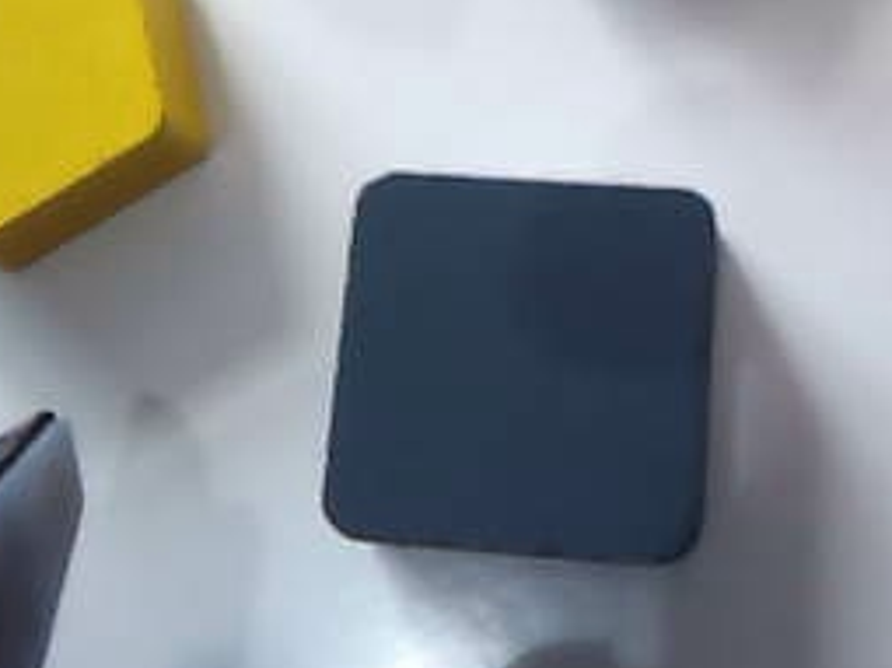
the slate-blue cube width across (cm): 3
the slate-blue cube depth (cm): 14
